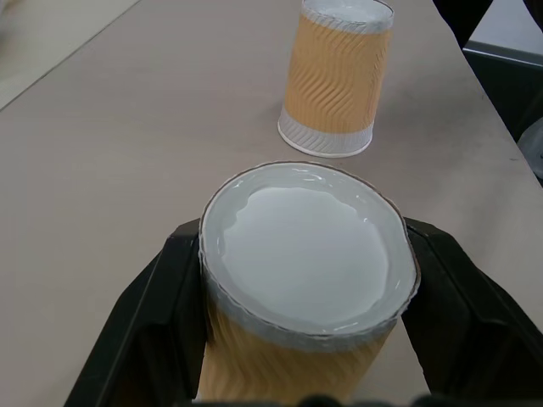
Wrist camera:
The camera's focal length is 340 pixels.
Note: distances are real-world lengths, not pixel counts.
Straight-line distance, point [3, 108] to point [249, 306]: twenty-eight centimetres.
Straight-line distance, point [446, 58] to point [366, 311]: thirty-seven centimetres.
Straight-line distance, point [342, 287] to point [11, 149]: twenty-four centimetres.
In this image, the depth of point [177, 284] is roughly seven centimetres.
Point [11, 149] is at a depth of twenty-two centimetres.
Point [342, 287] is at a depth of seven centimetres.
